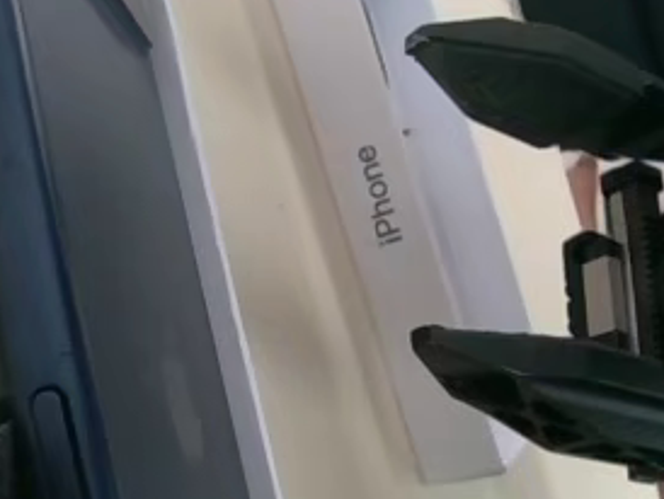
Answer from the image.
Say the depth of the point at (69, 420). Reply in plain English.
Depth: 3.5 inches.
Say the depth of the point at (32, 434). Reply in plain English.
Depth: 3.4 inches.
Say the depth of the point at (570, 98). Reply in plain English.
Depth: 8.3 inches.
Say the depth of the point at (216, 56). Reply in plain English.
Depth: 10.0 inches.
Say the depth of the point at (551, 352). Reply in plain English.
Depth: 6.9 inches.
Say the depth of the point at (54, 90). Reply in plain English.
Depth: 3.9 inches.
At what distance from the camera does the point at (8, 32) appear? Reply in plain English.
Roughly 3.7 inches.
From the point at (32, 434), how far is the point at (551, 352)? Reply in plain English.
Around 4.4 inches.
